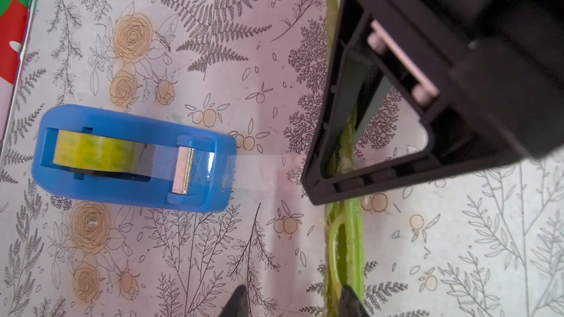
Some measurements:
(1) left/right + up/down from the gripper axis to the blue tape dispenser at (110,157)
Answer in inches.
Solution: left 4.2, up 0.8
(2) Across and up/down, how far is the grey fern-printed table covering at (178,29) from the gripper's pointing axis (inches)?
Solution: left 3.6, up 3.1
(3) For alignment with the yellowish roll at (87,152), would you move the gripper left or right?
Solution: left
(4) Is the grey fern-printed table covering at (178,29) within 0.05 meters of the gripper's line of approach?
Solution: No
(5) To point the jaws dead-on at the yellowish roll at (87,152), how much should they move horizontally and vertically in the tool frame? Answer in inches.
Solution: left 4.5, up 1.0
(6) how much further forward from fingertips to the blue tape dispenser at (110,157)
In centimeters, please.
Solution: 6.5
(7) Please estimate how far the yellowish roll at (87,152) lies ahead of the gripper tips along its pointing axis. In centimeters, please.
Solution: 6.2
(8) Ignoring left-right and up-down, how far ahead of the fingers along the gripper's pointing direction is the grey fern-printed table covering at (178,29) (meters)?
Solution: 0.151
